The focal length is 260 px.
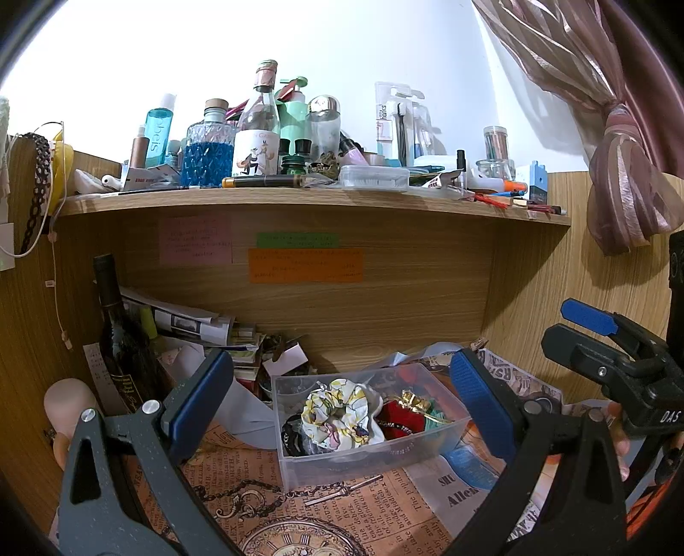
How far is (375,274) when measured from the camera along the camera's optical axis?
19.57 inches

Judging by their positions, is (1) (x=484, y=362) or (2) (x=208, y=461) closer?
(2) (x=208, y=461)

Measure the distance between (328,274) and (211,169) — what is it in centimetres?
28.8

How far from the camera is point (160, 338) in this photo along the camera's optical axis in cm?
29.1

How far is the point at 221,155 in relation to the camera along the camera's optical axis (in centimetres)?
23.8

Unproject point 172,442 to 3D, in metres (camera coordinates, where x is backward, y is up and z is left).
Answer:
(-0.054, -0.049, 0.050)

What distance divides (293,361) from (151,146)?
0.400 meters

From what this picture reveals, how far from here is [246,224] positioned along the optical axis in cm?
42.7

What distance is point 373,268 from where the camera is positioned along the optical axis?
493 mm

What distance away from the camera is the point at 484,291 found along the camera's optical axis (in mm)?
561

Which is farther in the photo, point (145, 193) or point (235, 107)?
point (235, 107)

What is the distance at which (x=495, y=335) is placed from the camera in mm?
527

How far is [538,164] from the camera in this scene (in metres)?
0.346

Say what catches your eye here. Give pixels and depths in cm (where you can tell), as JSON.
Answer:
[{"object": "gold-and-green bow", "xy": [417, 402], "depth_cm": 31.3}, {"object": "black scrunchie", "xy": [293, 432], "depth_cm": 28.7}, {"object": "shelf", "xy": [299, 199], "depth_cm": 23.0}, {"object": "clear plastic box", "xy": [299, 453]}, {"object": "curtain", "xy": [616, 171]}, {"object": "dark wine bottle", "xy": [118, 342]}]

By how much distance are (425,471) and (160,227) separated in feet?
1.888

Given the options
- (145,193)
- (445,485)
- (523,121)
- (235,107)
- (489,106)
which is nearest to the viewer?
(145,193)

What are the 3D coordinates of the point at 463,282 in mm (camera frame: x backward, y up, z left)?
(-543, -13, -271)

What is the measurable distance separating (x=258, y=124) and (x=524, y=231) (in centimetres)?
50.7
